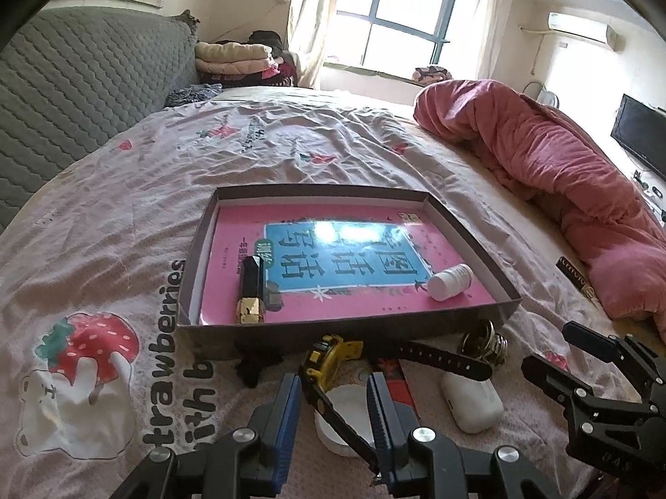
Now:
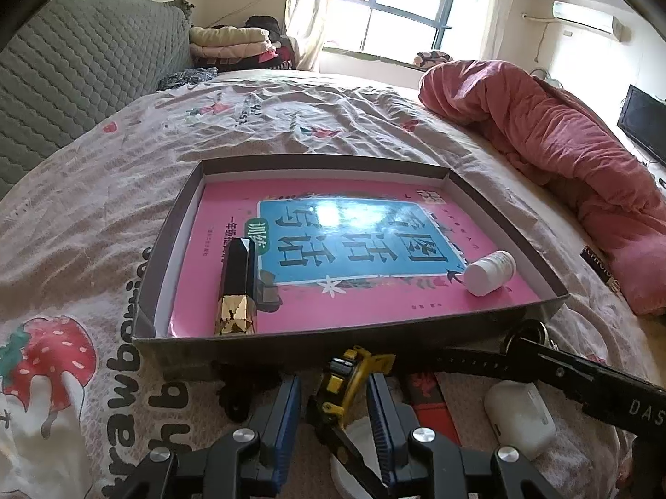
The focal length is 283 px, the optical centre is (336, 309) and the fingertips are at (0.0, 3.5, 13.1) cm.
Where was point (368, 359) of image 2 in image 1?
[341, 343]
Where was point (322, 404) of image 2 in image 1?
[306, 370]
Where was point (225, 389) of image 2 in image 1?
[241, 365]
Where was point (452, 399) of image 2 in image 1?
[412, 378]
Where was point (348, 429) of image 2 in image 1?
[329, 392]
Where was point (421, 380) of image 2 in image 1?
[386, 363]
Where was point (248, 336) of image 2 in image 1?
[260, 324]
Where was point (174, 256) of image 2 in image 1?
[200, 267]
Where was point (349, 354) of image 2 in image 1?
[326, 338]
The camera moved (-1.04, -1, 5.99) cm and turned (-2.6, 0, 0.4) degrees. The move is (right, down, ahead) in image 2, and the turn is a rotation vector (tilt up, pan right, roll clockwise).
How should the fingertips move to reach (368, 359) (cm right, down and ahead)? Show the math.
Match in image 1: (341, 343)
Lens distortion: small
Corrected for the turn = (341, 343) rotated by (2.6, 0, -0.4) degrees = (341, 330)
Disparity in y = 330 − 359 = -29 px
Pixels from centre = 330 − 309 = 21 px
Depth = (focal length × move down − pixels from centre × move ahead) ÷ disparity = (283 × (-1) − 21 × 5.99) ÷ (-29) = (-283 − 125.79) ÷ (-29) = -408.79 ÷ (-29) = 14.1 cm
Right of the camera = (x − centre x) × depth ÷ focal length = (368 − 336) × 14.1 ÷ 283 = 1.6 cm
Down from the camera = (y − centre y) × depth ÷ focal length = (359 − 309) × 14.1 ÷ 283 = 2.5 cm
Offset = (right, down, depth) − fingertips = (1.6, 2.5, 14.1) − (0.0, 3.5, 13.1) = (1.6, -1.0, 1.0) cm
Would the fingertips close on that exact spot? maybe
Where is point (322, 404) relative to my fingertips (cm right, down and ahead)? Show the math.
Match in image 1: (306, 370)
Lens distortion: small
Corrected for the turn = (306, 370) rotated by (2.6, 0, -0.4) degrees = (307, 357)
Disparity in y = 357 − 404 = -47 px
Pixels from centre = 357 − 309 = 48 px
Depth = (focal length × move down − pixels from centre × move ahead) ÷ disparity = (283 × (-1) − 48 × 5.99) ÷ (-47) = (-283 − 287.52) ÷ (-47) = -570.52 ÷ (-47) = 12.1 cm
Right of the camera = (x − centre x) × depth ÷ focal length = (322 − 336) × 12.1 ÷ 283 = -0.6 cm
Down from the camera = (y − centre y) × depth ÷ focal length = (404 − 309) × 12.1 ÷ 283 = 4.1 cm
Offset = (right, down, depth) − fingertips = (-0.6, 4.1, 12.1) − (0.0, 3.5, 13.1) = (-0.6, 0.6, -1.0) cm
Would the fingertips close on that exact spot? yes
